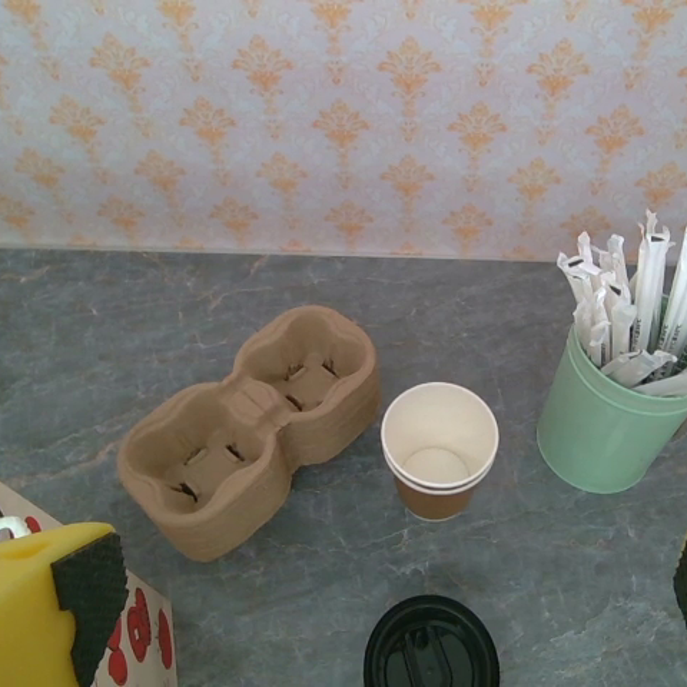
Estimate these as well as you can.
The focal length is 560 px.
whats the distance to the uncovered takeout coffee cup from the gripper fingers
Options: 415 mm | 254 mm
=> 415 mm
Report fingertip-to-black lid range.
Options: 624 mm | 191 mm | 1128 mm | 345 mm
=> 345 mm
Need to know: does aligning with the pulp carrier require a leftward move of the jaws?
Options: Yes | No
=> Yes
